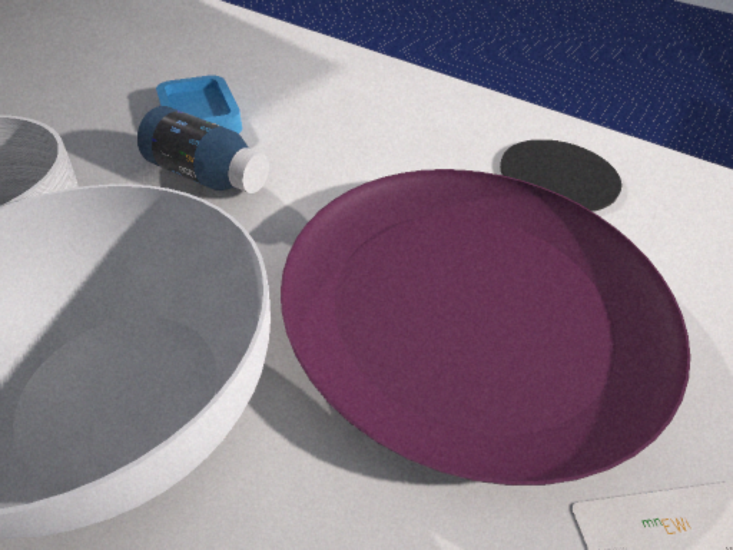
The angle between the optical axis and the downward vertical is 43°.
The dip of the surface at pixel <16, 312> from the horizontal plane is 55°.
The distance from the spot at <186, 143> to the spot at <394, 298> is 18.6cm.
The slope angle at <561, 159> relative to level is 0°.
